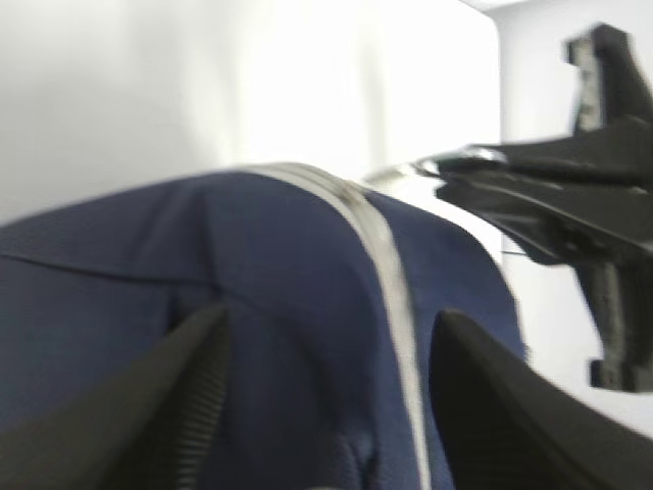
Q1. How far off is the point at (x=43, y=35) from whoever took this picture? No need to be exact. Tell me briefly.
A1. 207 mm or so.

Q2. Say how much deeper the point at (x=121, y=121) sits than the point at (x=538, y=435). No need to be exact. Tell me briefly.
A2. Something like 164 mm.

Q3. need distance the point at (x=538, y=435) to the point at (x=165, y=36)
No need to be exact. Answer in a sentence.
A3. I get 246 mm.

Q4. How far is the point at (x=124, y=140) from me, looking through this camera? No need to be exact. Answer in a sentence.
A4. That's 239 mm.

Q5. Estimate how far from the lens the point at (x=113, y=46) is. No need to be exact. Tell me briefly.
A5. 231 mm.

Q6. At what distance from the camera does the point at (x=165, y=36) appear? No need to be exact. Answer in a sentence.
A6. I'd estimate 253 mm.

